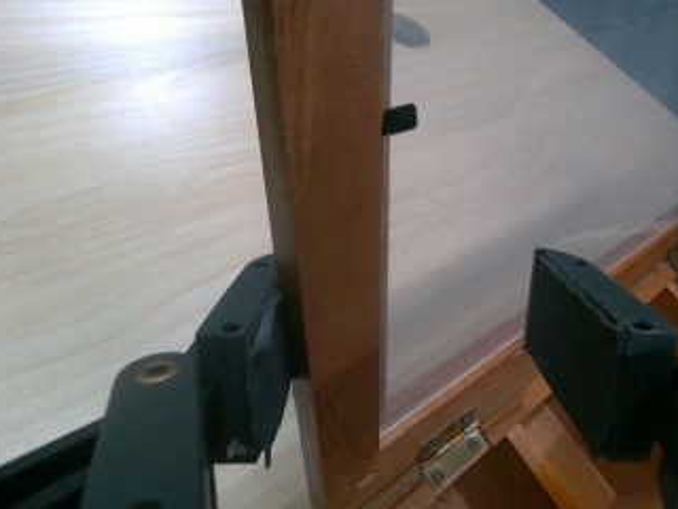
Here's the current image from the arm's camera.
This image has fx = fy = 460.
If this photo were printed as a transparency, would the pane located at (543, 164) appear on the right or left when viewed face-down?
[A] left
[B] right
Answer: [A]
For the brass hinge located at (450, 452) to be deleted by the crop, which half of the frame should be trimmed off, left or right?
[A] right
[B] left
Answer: [A]
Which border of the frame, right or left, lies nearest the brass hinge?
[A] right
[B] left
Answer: [A]
